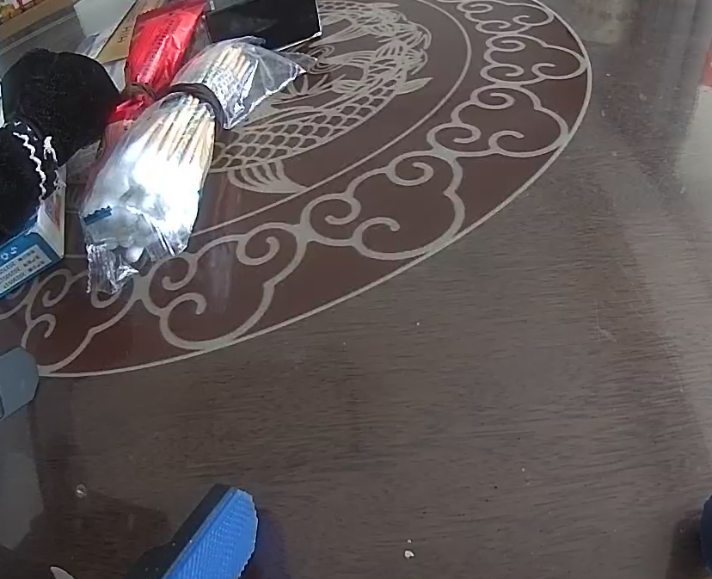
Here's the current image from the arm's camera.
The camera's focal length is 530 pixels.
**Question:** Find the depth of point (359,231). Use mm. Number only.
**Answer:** 164

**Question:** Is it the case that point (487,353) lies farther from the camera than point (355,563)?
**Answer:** Yes.

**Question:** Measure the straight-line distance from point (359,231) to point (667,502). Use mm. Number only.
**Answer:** 116

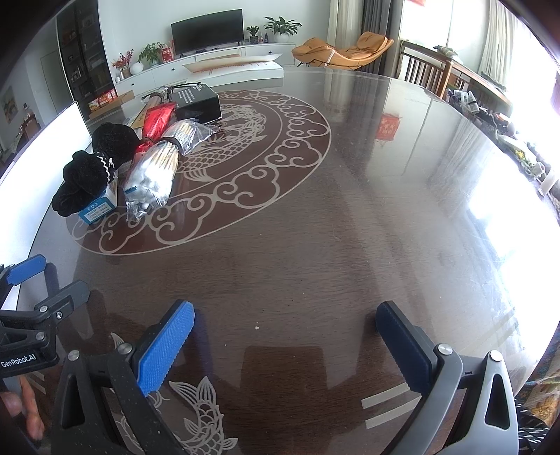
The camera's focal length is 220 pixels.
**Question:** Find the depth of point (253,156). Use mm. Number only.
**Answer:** 187

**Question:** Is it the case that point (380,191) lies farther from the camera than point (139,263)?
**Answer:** Yes.

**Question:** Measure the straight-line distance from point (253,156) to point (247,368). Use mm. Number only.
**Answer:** 170

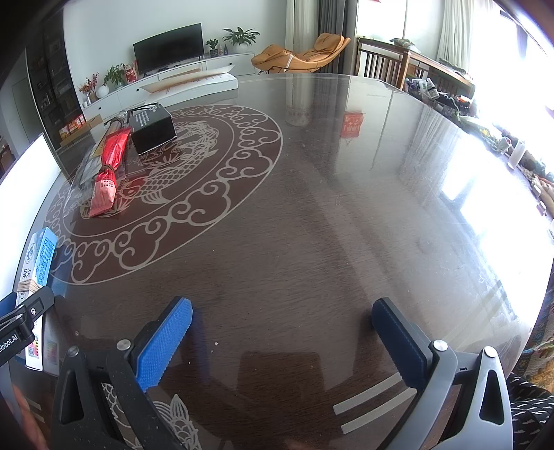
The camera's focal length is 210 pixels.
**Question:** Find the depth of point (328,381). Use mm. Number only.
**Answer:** 89

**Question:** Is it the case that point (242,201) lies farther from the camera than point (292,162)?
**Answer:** No.

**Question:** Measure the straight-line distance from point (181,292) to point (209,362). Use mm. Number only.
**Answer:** 46

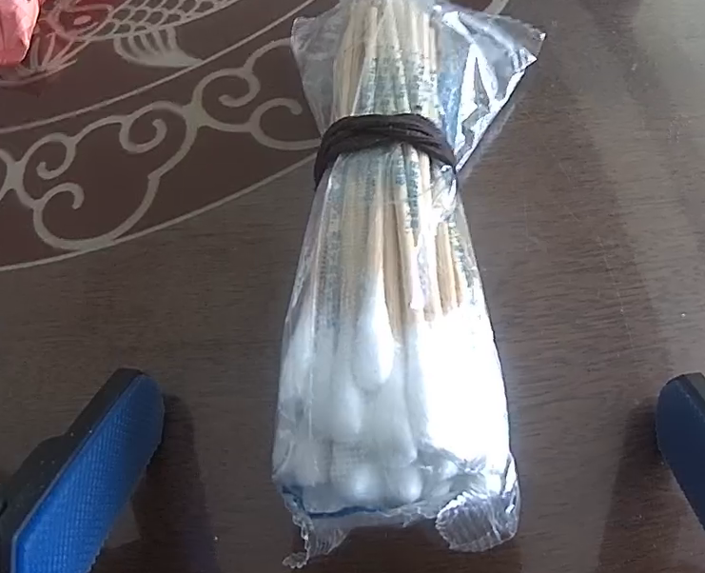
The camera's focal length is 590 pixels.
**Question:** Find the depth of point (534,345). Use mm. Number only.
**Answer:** 119

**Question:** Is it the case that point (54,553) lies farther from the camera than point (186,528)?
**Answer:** No.

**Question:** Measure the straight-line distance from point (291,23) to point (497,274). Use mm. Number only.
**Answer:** 101

